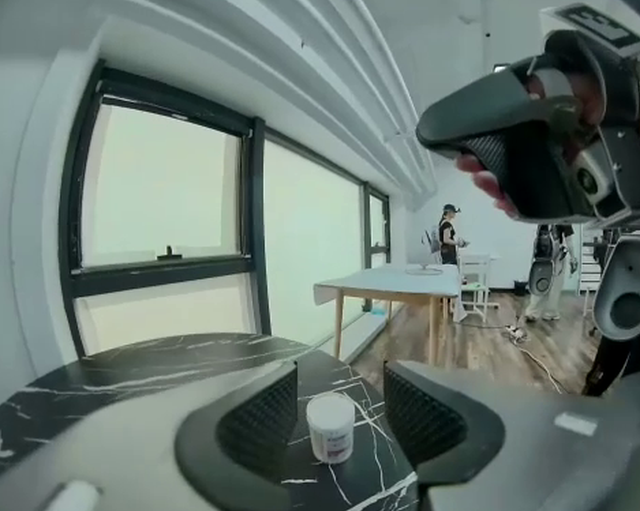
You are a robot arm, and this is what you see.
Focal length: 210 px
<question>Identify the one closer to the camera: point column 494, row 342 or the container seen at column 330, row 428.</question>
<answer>That's the container seen at column 330, row 428.</answer>
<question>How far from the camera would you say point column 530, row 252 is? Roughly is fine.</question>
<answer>Maybe 249 centimeters.</answer>
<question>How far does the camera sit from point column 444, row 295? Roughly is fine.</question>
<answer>Looks like 83 centimeters.</answer>
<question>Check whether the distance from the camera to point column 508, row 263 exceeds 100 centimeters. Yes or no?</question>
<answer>yes</answer>
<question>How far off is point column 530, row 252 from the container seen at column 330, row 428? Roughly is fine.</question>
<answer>That's roughly 424 centimeters.</answer>
